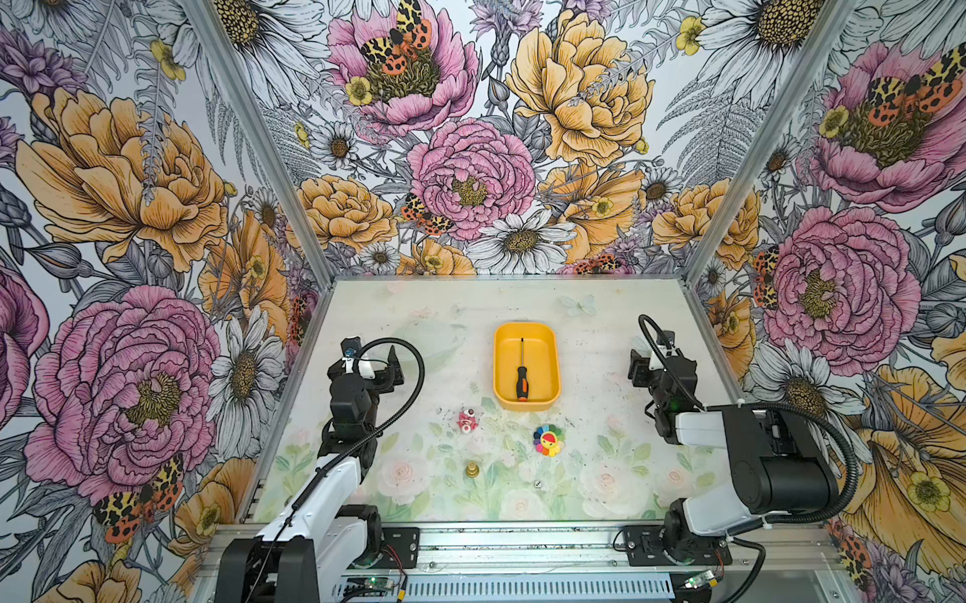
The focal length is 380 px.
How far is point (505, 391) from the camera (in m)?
0.965
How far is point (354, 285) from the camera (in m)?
1.231
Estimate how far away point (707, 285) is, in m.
1.205
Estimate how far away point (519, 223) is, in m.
1.122
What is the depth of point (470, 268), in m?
1.257
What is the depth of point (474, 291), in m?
1.219
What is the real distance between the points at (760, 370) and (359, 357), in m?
0.959
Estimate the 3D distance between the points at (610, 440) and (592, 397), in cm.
11.4
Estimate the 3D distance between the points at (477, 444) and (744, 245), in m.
0.870
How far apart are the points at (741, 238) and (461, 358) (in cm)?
82.7
